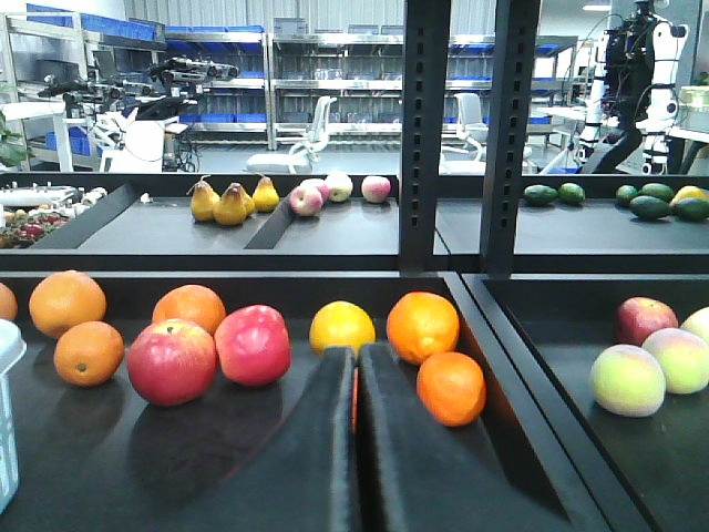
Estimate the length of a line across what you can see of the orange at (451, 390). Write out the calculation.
Actual size ≈ 7.5 cm
Edge pixels: (451, 351), (451, 426)
Size in pixels = 426 − 351 = 75 px
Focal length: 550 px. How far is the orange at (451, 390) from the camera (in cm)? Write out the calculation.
Distance = focal length × actual size ÷ size in pixels = 550 × 7.5 ÷ 75 = 55.0 cm
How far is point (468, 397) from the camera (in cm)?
55.6
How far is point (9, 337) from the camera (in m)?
0.440
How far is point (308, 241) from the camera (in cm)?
121.1
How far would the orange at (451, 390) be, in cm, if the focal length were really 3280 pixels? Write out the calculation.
Distance = focal length × actual size ÷ size in pixels = 3280 × 7.5 ÷ 75 = 328.0 cm
